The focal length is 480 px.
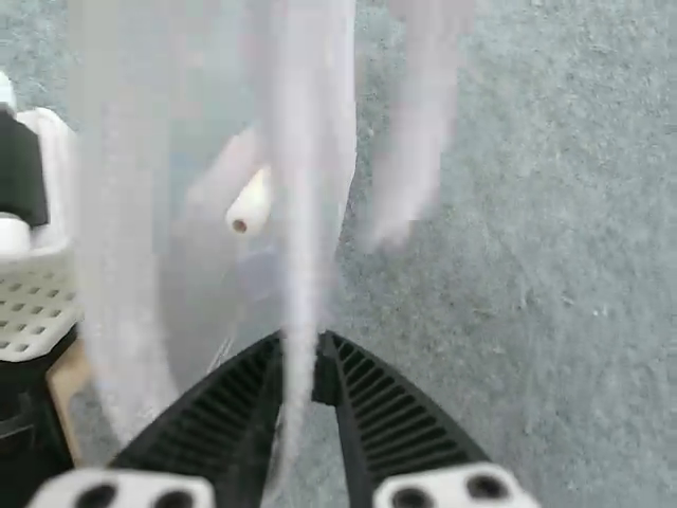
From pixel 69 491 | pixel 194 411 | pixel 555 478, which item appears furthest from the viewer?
pixel 555 478

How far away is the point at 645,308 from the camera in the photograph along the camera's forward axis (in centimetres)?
30.1

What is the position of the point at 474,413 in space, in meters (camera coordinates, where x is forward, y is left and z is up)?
(0.287, -0.085, -0.098)

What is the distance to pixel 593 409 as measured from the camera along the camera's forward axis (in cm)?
29.1

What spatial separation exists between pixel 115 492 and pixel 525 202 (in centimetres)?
28.6

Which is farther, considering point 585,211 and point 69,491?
point 585,211

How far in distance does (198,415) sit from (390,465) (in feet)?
0.122

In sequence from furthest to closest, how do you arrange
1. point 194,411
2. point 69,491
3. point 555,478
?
1. point 555,478
2. point 194,411
3. point 69,491

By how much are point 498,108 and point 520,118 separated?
0.052 ft

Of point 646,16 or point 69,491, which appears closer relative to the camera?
point 69,491

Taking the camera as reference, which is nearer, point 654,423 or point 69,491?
point 69,491

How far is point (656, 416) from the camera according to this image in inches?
11.58

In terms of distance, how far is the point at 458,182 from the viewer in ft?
0.995

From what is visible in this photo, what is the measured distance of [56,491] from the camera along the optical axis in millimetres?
70

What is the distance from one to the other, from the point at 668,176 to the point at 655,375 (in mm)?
128

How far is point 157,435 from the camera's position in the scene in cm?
8.5

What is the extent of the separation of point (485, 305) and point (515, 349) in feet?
0.105

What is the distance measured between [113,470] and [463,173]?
0.886ft

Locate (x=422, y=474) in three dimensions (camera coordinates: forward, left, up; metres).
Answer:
(0.078, -0.015, -0.037)

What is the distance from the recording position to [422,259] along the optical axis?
29.5 cm

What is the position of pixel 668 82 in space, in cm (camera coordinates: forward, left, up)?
(32.3, -22.6, 11.2)

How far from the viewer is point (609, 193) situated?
1.016ft

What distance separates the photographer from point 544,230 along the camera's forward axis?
11.88 inches
